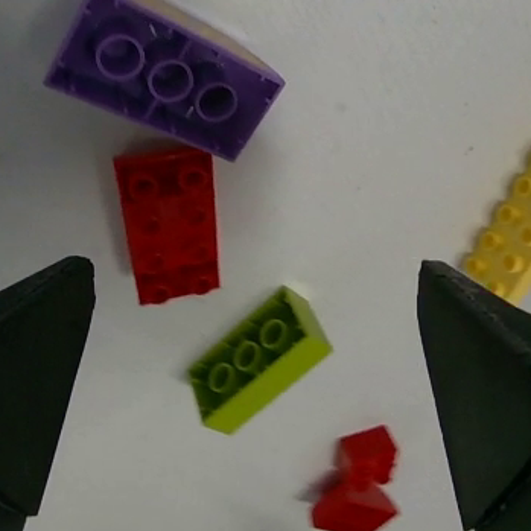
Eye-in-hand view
Approaching the red lego at x=165, y=186 to sweep it apart from the lime green lego at x=279, y=343: come at it from the left or right, in camera terms? right
If a person looks straight into the lens, is the red lego at x=165, y=186 on their left side relative to the lime green lego at x=279, y=343? no
Is the sign of range_to(the purple lego at x=137, y=60) minus range_to(the lime green lego at x=279, y=343) negative or positive? negative
If the only one of the lime green lego at x=279, y=343 and the purple lego at x=137, y=60 left unmoved is the one nearest the lens, is the lime green lego at x=279, y=343 left unmoved? no
Treating the picture as a map oriented with south at the top, which is further south: the purple lego at x=137, y=60 or the red lego at x=165, y=186? the purple lego
